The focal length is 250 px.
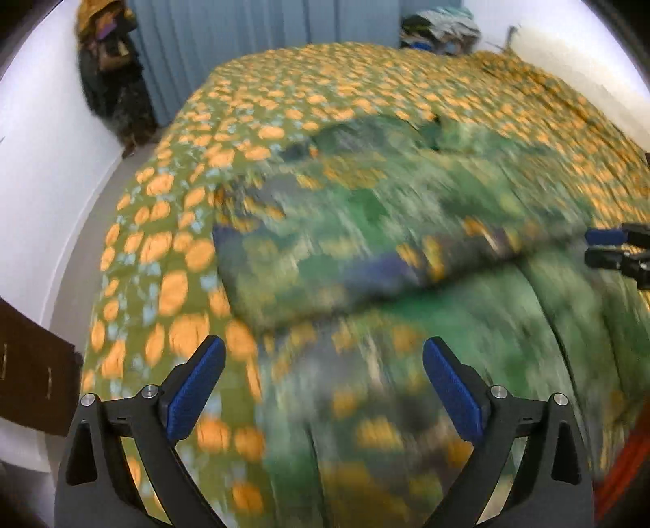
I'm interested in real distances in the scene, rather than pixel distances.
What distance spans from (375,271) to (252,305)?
0.335 ft

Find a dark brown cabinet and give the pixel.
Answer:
(29, 390)

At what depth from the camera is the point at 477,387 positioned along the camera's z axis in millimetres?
67

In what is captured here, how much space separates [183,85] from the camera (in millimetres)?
1542

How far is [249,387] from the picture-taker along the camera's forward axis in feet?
0.61

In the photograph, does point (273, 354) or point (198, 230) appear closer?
point (273, 354)

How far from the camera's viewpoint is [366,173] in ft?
0.80

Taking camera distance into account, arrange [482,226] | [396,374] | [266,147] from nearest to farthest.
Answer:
[396,374] < [482,226] < [266,147]

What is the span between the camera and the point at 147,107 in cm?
145.6

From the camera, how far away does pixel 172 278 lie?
25.2cm

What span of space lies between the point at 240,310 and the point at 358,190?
15.3cm

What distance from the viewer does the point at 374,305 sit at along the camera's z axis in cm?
19.4

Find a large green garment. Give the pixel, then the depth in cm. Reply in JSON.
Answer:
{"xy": [386, 227], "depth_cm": 20.6}

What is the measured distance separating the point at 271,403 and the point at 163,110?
8.713 ft

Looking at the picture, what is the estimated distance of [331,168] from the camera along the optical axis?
0.25m

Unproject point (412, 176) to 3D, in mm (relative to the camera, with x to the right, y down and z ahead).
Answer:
(93, -96, 235)

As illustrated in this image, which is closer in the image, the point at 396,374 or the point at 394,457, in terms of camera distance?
the point at 394,457

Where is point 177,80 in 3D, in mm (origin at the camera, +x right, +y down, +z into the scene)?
(-1291, -1688, 1479)

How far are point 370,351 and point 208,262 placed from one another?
0.19 metres
